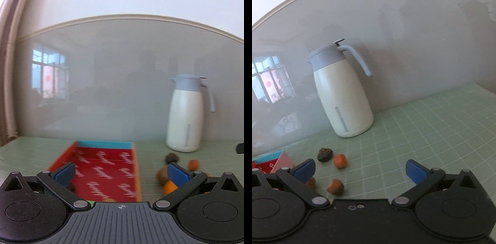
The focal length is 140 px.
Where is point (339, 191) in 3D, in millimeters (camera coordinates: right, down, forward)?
(-59, 124, 220)

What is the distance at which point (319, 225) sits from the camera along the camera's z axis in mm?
38

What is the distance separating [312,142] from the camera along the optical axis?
17.91 inches

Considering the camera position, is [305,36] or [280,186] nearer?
[280,186]

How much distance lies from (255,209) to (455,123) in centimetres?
37.9

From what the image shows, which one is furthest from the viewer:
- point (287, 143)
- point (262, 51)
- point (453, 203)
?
point (287, 143)

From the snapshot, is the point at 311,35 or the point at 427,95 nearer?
the point at 311,35

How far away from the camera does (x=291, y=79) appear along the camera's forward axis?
434 mm

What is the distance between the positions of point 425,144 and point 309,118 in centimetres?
42.6

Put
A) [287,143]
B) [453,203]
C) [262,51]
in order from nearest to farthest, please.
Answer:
[453,203] < [262,51] < [287,143]

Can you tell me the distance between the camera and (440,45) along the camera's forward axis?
0.434 m

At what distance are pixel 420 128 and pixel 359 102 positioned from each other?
17.6 cm

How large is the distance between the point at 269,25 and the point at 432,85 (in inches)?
26.83

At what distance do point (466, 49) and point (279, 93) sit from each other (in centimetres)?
79.1

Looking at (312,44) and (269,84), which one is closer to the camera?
(312,44)

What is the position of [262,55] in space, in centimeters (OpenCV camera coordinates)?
(-42.8, -27.2, 37.3)

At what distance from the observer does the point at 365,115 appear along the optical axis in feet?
1.314

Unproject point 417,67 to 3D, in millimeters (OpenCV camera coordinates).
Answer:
(160, -196, 464)

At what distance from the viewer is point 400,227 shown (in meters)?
0.040

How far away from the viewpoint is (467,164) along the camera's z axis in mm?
198

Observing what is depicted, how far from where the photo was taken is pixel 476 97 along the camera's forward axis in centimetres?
37.9

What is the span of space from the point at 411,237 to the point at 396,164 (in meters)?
0.231

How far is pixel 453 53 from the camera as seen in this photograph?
1.466 feet
